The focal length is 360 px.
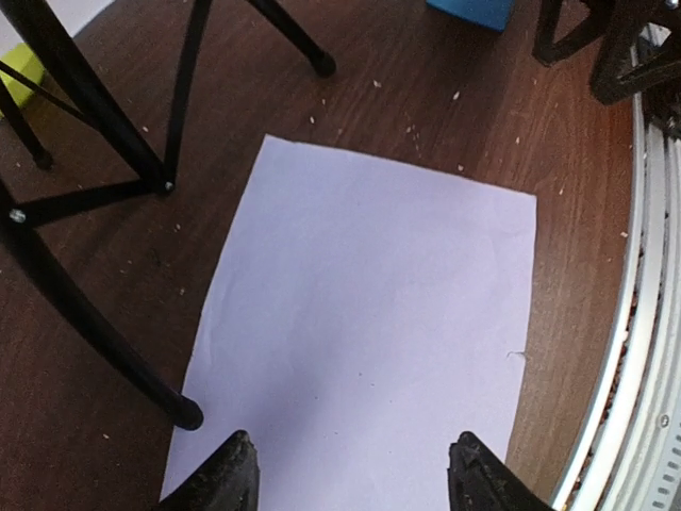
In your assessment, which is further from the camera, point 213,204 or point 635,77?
point 213,204

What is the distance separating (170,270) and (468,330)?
0.664 feet

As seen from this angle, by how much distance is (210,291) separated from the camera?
0.729ft

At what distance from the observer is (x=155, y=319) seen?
0.216m

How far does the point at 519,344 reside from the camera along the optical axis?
0.212m

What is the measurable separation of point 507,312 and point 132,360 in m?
0.218

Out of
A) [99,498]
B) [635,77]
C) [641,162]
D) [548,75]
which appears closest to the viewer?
[635,77]

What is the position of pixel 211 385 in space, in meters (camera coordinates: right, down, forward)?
(-0.086, 0.075, 0.204)

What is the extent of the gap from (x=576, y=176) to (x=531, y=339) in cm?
14.6

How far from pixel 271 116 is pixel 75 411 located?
0.275 metres

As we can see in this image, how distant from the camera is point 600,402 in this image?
19.8 cm

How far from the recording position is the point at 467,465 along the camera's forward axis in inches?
2.99

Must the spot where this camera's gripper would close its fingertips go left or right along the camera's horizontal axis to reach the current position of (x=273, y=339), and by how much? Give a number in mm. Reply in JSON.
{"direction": "left", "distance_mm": 47}

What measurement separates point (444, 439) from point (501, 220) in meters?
0.152

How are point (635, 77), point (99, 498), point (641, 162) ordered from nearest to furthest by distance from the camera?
point (635, 77), point (99, 498), point (641, 162)

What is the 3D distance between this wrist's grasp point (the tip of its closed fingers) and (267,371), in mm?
126

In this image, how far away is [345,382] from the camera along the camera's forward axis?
0.206 metres

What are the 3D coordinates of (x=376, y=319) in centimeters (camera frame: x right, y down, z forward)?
(1.6, 3.3, 21.7)

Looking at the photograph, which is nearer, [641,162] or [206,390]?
[206,390]

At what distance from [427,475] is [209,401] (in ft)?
0.464

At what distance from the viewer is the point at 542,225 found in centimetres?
23.7

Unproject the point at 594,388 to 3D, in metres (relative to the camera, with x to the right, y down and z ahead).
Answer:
(0.171, 0.085, 0.201)

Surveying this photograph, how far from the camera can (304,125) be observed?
263 mm

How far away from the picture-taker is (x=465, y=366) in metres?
0.208

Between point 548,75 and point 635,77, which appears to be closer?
point 635,77

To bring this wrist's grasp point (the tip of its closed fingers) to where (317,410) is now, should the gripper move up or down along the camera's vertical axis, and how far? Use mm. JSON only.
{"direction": "down", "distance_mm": 32}

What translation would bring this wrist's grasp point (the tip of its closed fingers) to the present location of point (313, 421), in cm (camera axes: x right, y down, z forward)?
(-2.3, 3.9, 10.5)
